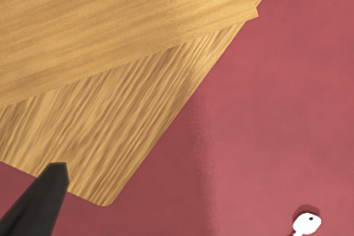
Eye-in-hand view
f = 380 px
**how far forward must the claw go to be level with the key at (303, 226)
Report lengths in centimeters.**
17.5 cm

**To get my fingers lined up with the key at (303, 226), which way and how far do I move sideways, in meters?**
0.087 m right

